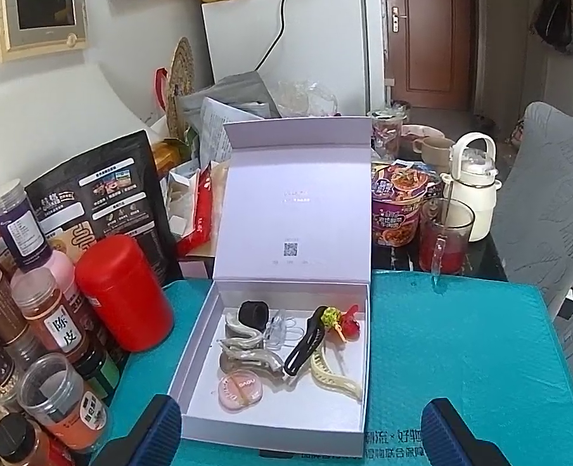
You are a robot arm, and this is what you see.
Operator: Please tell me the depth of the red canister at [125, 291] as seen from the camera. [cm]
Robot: roughly 47.8 centimeters
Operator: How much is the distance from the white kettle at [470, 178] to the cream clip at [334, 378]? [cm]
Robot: roughly 40.5 centimeters
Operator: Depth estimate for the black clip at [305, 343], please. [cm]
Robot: roughly 46.5 centimeters
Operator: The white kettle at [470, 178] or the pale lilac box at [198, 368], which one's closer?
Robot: the pale lilac box
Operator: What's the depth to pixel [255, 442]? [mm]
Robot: roughly 378 millimeters
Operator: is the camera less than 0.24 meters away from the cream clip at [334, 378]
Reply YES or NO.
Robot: NO
